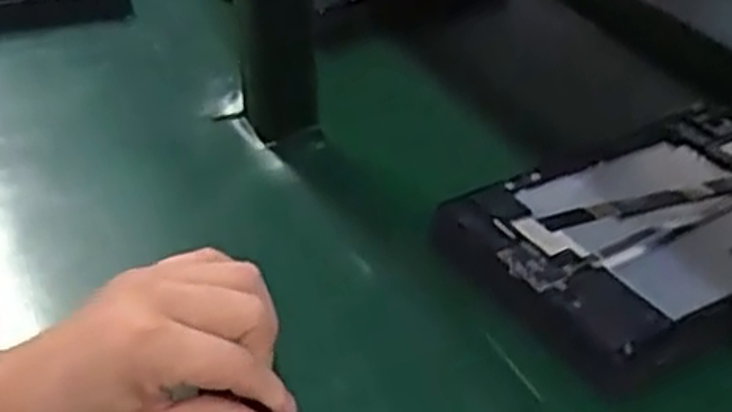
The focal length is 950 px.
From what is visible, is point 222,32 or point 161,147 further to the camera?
point 222,32

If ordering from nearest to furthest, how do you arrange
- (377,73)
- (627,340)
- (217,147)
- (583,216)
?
1. (627,340)
2. (583,216)
3. (217,147)
4. (377,73)

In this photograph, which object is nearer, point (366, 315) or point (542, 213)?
point (366, 315)

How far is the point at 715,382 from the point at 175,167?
0.354 metres

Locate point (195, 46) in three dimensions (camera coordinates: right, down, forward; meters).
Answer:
(-0.138, -0.129, 0.768)

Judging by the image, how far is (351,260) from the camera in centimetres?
55.4

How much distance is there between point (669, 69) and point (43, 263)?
503mm

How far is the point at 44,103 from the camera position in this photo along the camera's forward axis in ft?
2.290

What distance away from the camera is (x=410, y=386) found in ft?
1.578

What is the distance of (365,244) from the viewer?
56.6cm

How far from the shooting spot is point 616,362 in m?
0.473

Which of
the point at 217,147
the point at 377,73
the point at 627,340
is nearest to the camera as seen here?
the point at 627,340

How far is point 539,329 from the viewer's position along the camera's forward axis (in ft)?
1.617

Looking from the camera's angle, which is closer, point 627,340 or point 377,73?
point 627,340

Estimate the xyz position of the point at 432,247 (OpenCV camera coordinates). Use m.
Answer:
(0.038, 0.024, 0.553)

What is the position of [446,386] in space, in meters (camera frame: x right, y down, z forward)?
(0.040, 0.090, 0.478)

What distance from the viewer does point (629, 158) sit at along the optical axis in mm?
625

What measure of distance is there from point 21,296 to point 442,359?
0.796ft

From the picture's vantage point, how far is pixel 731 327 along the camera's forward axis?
0.505 metres

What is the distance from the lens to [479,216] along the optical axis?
0.564m

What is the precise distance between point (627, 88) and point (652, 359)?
13.59 inches

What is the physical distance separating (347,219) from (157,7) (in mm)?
358

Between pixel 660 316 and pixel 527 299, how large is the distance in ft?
0.220
